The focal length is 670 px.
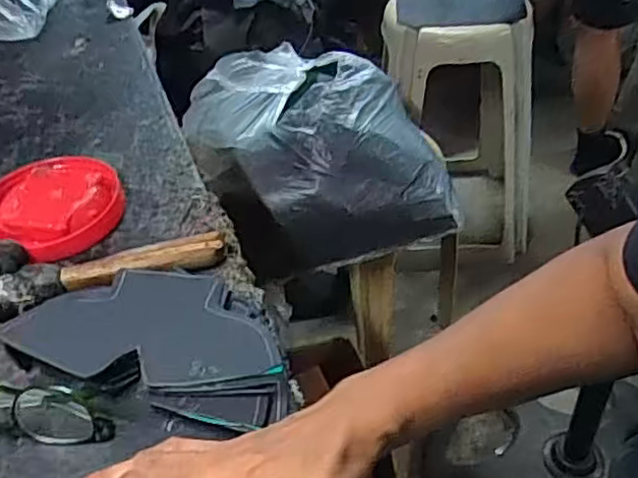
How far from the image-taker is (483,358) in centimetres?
38.6

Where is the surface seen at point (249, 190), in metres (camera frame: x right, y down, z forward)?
(-0.096, -0.067, 0.930)

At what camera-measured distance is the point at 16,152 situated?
0.691 metres

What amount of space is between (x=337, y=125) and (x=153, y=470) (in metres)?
0.668

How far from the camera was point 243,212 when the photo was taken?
0.915 meters

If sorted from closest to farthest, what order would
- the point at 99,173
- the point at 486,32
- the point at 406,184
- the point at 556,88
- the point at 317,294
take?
1. the point at 99,173
2. the point at 406,184
3. the point at 486,32
4. the point at 317,294
5. the point at 556,88

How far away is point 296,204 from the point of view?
3.015 feet

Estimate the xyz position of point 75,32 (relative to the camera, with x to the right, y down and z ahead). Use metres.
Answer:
(-0.319, -0.272, 0.881)

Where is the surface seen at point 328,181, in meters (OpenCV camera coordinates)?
(0.013, -0.079, 0.918)

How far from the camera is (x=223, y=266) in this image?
535 mm

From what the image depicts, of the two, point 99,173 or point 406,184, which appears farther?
point 406,184

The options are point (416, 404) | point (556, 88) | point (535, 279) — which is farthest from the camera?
point (556, 88)

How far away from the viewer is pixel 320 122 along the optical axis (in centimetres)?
93.0

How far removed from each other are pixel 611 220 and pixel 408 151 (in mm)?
297

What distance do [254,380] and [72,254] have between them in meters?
0.231

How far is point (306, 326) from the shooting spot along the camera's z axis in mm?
1476

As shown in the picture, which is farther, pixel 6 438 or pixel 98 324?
pixel 98 324

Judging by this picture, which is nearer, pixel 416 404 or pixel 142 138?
pixel 416 404

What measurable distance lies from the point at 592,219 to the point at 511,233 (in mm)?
728

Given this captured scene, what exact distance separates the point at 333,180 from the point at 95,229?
415mm

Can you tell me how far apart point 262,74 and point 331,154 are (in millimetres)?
207

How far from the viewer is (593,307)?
0.402 m

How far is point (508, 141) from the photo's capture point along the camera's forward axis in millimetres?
1391
